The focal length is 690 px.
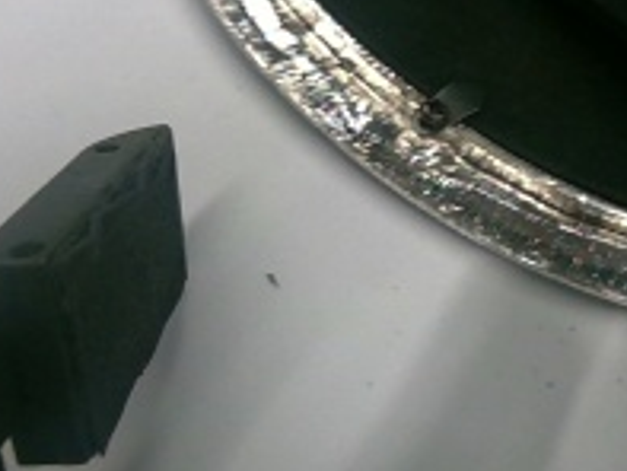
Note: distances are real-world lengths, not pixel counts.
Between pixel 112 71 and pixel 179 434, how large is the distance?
6.2cm

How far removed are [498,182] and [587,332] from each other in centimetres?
2.9

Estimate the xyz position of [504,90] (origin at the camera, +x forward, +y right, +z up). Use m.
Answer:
(0.117, 0.033, 0.025)

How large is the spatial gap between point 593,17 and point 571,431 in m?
0.08

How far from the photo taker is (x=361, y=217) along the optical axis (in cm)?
11.5

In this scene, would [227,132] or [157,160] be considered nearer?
[157,160]

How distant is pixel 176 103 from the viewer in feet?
0.39

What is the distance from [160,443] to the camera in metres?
0.10

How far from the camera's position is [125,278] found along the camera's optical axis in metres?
0.08

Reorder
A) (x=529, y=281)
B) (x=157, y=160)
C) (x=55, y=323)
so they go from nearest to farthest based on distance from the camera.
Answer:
(x=55, y=323), (x=157, y=160), (x=529, y=281)

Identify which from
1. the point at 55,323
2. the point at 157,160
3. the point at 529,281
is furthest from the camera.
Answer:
the point at 529,281

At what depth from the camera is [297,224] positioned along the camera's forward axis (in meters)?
0.11

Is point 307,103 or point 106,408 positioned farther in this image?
point 307,103

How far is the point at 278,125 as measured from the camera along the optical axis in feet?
0.40

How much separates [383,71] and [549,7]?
0.04 m

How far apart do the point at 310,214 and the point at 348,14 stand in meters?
0.04

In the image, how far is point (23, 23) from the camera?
122 mm

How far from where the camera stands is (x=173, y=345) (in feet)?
0.34

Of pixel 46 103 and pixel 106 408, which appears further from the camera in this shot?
pixel 46 103

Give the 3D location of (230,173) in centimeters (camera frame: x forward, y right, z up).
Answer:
(11.5, -1.3, 1.0)

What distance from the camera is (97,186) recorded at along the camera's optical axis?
0.261 feet

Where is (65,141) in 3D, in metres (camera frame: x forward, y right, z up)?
(0.114, -0.039, 0.015)
